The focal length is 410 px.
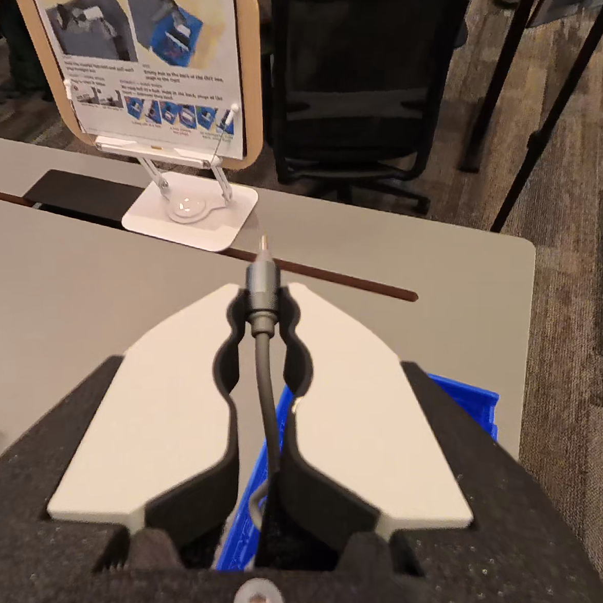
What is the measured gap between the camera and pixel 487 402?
17.82 inches

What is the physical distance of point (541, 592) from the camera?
2.21 inches

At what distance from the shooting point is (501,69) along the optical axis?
5.983 feet

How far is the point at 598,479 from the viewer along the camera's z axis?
1191 mm

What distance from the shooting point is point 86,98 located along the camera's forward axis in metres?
0.601

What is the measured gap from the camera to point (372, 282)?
665mm

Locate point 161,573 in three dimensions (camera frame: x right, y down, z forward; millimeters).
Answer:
(-18, 34, 49)

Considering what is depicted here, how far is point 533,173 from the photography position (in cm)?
193.3

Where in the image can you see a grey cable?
(267, 388)

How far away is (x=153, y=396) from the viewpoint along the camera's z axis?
80 mm

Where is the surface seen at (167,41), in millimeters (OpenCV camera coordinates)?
(-170, -320, 514)

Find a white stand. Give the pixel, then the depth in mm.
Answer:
[191,212], 754 mm
